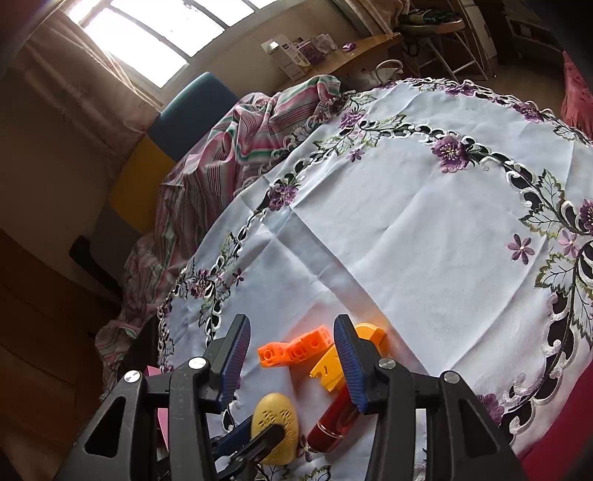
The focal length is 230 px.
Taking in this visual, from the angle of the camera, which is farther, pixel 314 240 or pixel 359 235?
pixel 314 240

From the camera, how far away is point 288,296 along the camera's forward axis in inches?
10.49

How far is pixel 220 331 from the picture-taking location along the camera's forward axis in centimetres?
31.5

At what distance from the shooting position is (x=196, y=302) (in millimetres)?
396

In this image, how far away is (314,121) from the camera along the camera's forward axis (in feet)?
1.38

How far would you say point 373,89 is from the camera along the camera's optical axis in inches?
14.56

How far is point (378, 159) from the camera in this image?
277 millimetres

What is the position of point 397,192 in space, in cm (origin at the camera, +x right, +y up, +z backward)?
(12.1, 7.5, -23.4)

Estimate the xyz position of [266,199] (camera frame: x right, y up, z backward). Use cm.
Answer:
(-4.4, 10.3, -39.2)

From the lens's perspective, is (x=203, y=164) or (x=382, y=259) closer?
(x=382, y=259)

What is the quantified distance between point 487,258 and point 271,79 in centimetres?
123.1

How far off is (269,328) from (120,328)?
2.429ft

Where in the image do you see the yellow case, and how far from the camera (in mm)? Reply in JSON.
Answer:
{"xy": [274, 418], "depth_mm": 156}

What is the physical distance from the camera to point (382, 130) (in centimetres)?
29.9

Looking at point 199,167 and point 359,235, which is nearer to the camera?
point 359,235

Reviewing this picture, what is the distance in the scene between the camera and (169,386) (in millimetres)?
63

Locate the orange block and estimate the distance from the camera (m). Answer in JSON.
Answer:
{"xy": [297, 346], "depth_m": 0.195}

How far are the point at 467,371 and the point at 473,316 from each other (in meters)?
0.04
